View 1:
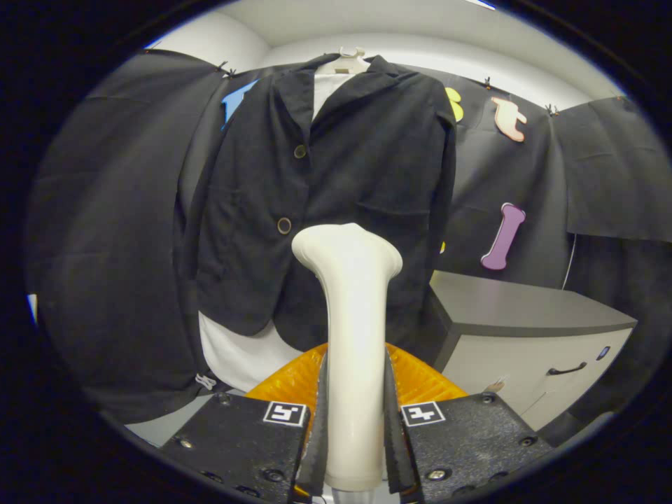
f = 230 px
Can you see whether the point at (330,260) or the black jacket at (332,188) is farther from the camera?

the black jacket at (332,188)

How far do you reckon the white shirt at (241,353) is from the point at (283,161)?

35.4 centimetres

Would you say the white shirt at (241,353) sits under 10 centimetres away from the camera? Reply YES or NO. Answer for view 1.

NO

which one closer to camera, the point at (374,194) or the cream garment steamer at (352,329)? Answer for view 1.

the cream garment steamer at (352,329)

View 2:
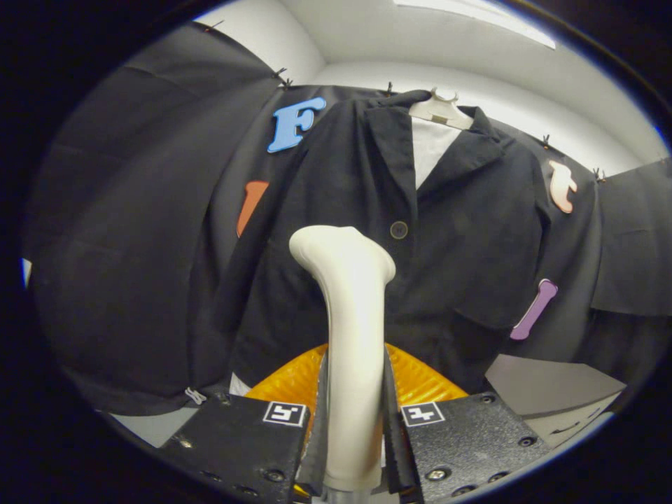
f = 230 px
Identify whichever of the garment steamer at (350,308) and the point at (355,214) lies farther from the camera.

the point at (355,214)

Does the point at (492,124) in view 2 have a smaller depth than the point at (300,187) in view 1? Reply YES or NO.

NO

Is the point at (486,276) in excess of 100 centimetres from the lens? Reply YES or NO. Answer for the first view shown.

NO

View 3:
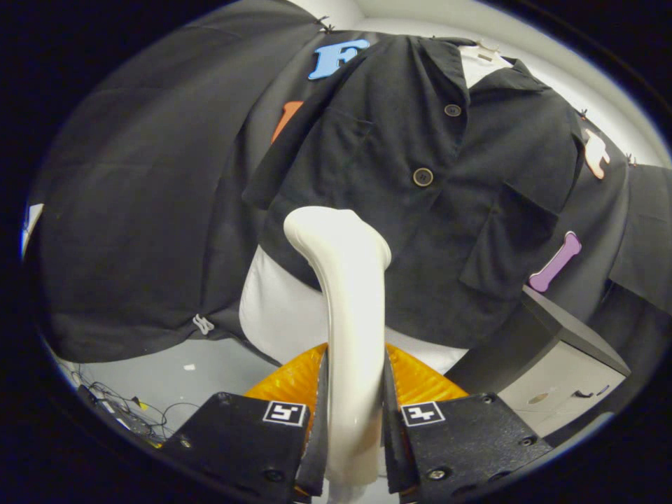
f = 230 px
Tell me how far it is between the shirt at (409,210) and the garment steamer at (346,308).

16.6 centimetres

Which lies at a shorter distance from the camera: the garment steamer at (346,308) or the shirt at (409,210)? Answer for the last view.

the garment steamer

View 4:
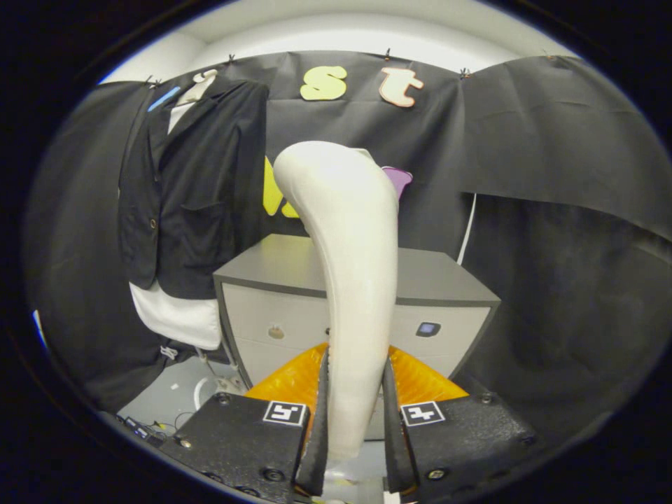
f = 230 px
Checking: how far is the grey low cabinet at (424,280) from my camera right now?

47.5 centimetres

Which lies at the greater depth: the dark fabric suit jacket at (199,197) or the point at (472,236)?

the point at (472,236)

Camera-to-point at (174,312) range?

46.6 centimetres

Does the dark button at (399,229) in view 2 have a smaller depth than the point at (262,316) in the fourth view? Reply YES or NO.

YES

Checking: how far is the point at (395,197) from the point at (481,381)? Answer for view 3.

31.6 centimetres

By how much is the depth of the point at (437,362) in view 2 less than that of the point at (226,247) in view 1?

9.7 centimetres

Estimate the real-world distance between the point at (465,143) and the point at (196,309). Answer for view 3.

143.7 centimetres

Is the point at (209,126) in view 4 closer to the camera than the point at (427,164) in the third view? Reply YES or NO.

NO

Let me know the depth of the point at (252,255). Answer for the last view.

52.2 centimetres

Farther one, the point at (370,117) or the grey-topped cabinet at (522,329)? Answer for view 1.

the point at (370,117)

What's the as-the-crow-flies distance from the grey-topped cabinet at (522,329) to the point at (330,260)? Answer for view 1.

25.9 centimetres

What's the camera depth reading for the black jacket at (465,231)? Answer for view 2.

24.5 centimetres

